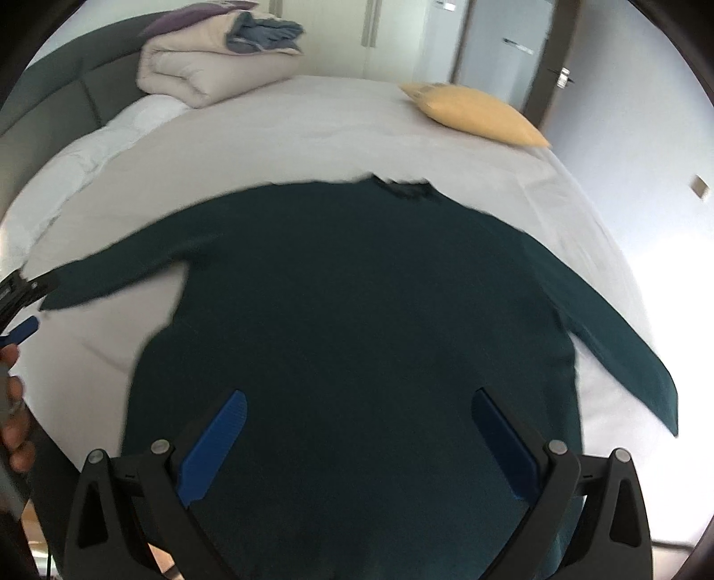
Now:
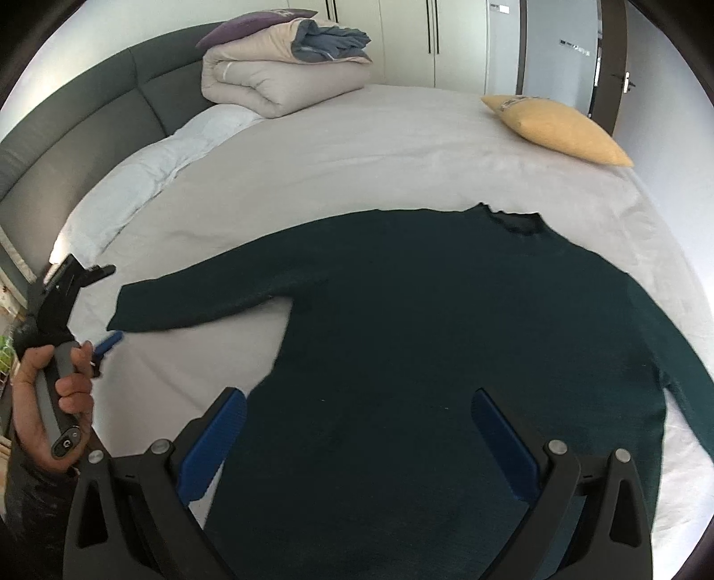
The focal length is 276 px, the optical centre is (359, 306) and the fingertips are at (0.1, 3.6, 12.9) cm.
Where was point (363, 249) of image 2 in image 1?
[254, 215]
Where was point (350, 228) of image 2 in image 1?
[247, 200]
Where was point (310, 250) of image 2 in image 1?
[210, 219]
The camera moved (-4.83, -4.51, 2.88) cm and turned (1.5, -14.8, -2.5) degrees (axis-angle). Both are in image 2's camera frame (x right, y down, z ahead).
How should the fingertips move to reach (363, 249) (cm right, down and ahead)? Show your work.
Same point in image 1: (254, 215)
Lens distortion: too large to triangulate
Estimated depth ≈ 32.1 cm
Right of the camera = (x - centre x) * depth / focal length = (363 - 359) * 32.1 / 276 = 0.5 cm
Down from the camera = (y - centre y) * depth / focal length = (249 - 306) * 32.1 / 276 = -6.6 cm
Offset = (right, down, depth) - fingertips = (0.5, -6.6, 32.1) - (0.1, 3.6, 12.9) = (0.4, -10.2, 19.2) cm
Would closing now pinch that exact spot? no
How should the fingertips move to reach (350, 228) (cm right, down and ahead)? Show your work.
Same point in image 1: (247, 200)
Lens distortion: too large to triangulate
Estimated depth ≈ 34.8 cm
Right of the camera ≈ -1.1 cm
Down from the camera ≈ -10.0 cm
Offset = (right, down, depth) - fingertips = (-1.1, -10.0, 34.8) - (0.1, 3.6, 12.9) = (-1.2, -13.6, 21.9) cm
Would closing now pinch that exact spot? no
